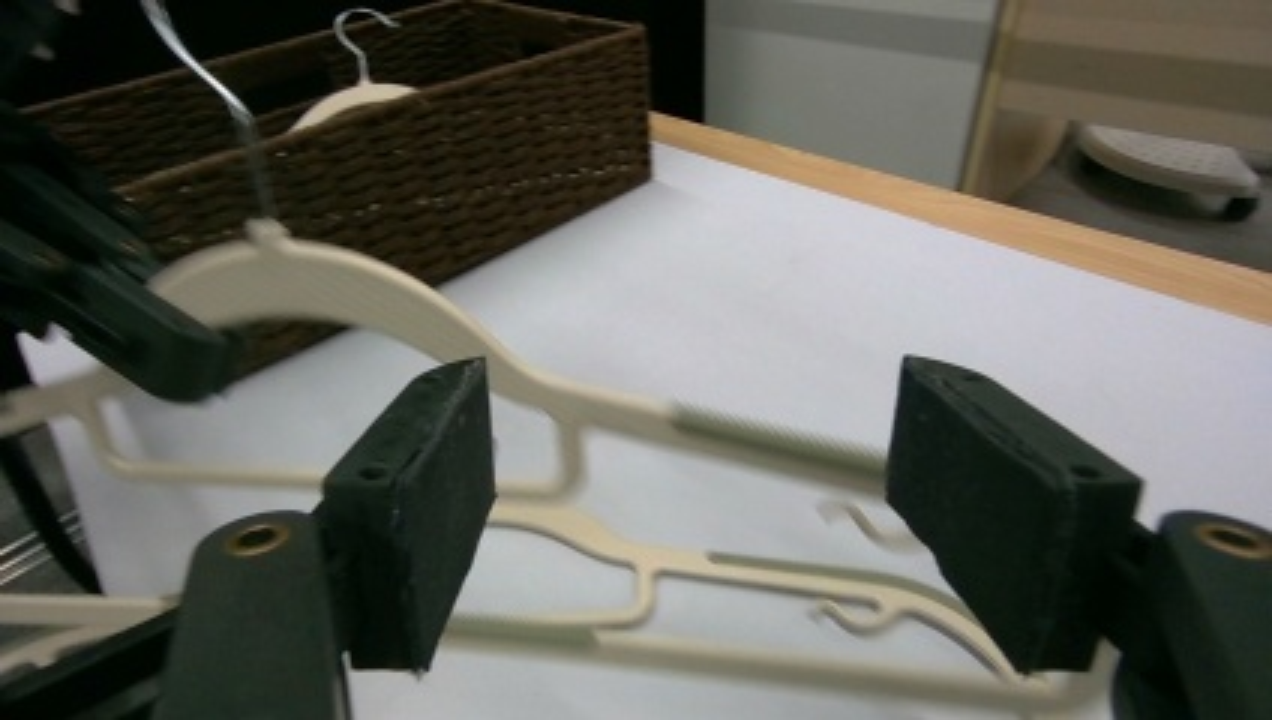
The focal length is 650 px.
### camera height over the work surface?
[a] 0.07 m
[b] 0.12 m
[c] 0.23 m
[c] 0.23 m

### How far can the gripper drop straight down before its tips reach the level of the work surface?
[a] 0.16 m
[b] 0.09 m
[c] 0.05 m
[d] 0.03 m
[a] 0.16 m

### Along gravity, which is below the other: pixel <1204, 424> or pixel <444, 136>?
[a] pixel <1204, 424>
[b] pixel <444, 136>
[a] pixel <1204, 424>

